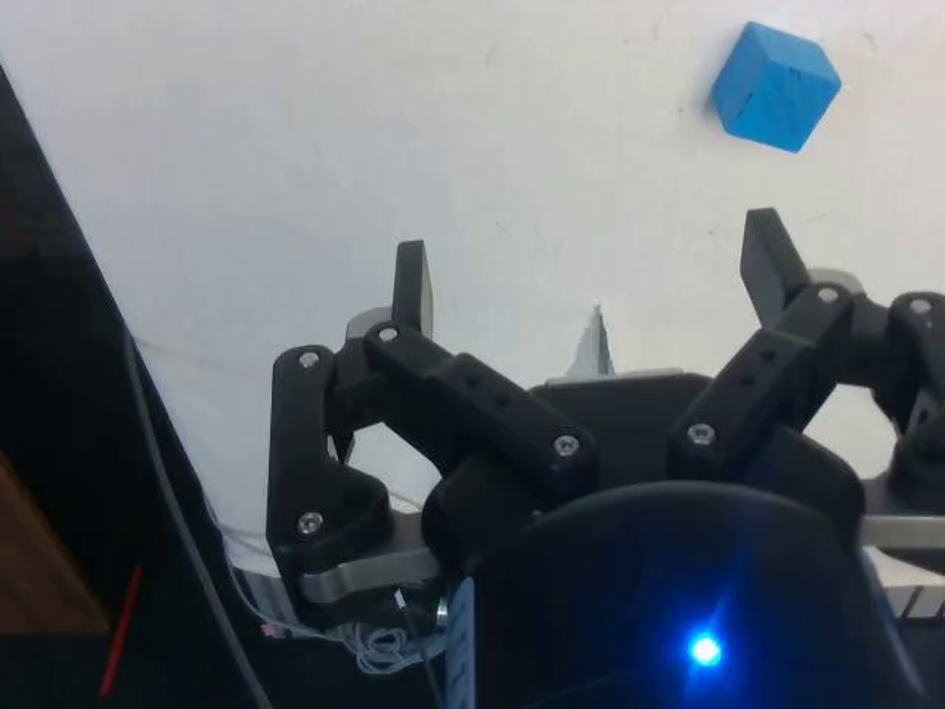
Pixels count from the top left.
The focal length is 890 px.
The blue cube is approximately 0.069 m in width.
